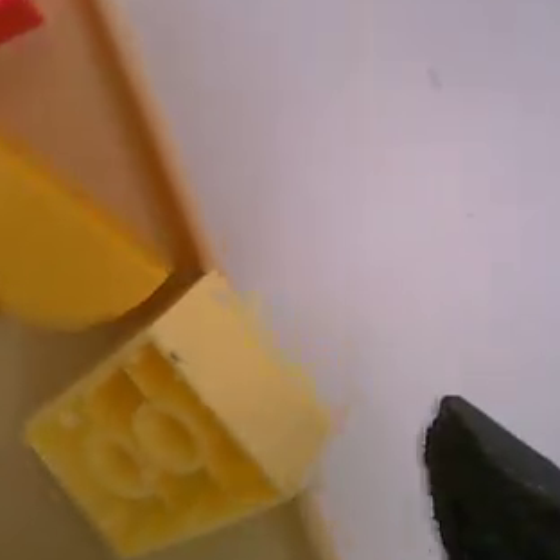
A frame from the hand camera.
How wide should I open the fingers to get around the pale yellow block at (194,428)? (Unit: cm)
=> 3.3 cm
the depth at the pale yellow block at (194,428)? (Unit: cm)
=> 11.2 cm
